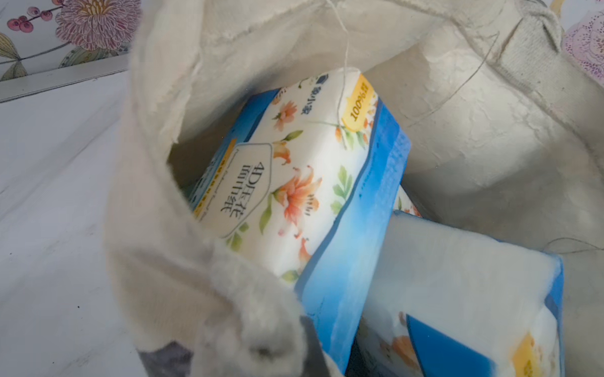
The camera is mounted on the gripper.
(1) Work out how far the spot at pixel [468, 364] is from the camera's viewpoint.
[1] 8.5 centimetres
[2] 15.1 centimetres
Solution: 2
(2) The spot at pixel [233, 156] from the spot at pixel [378, 110], distance?
[1] 10.6 centimetres
[2] 7.0 centimetres
Solution: 2
(3) What's the length of the vector from the spot at pixel [41, 54] to the spot at pixel [548, 352]?
[1] 45.6 centimetres
[2] 91.6 centimetres
Solution: 1
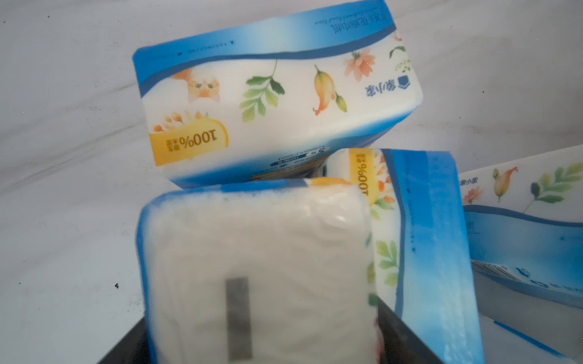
(4) Work out how far the spot at pixel [413, 157] is from the camera's viewpoint.
[1] 2.8 centimetres
[2] 12.1 centimetres
[3] 4.6 centimetres
[4] 7.4 centimetres
Solution: 2
(5) The spot at pixel [127, 139] from the spot at pixel [134, 321], distance?
[1] 12.9 centimetres
[2] 7.7 centimetres
Solution: 1
(6) What's the length of the vector from the spot at pixel [413, 157] to the spot at pixel [536, 87]?
[1] 41.5 centimetres
[2] 22.9 centimetres
Solution: 2
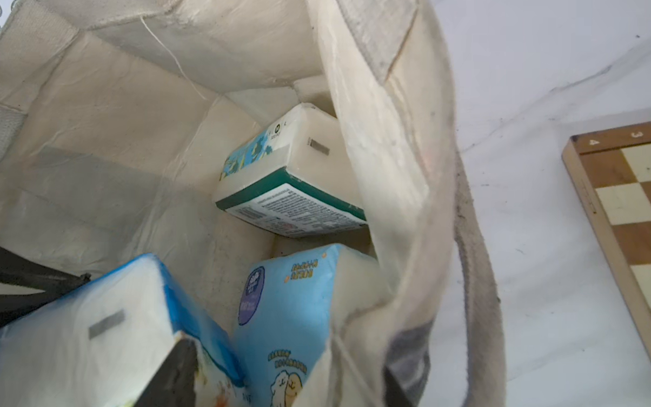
(7) Work out how far the spot at pixel [161, 115] is from the camera's viewpoint.
[1] 26.1 centimetres
[2] 56.7 centimetres
Solution: 1
(8) The spot at pixel [375, 99] from the spot at pixel [55, 243], distance?
[1] 52.7 centimetres
[2] 12.1 centimetres
[3] 25.2 centimetres
[4] 5.8 centimetres
Solution: 3
(9) What's the length of the vector from the spot at pixel [121, 160] to the spot at pixel [294, 287]?
[1] 8.4 centimetres
[2] 57.0 centimetres
[3] 15.9 centimetres
[4] 30.1 centimetres
Solution: 3
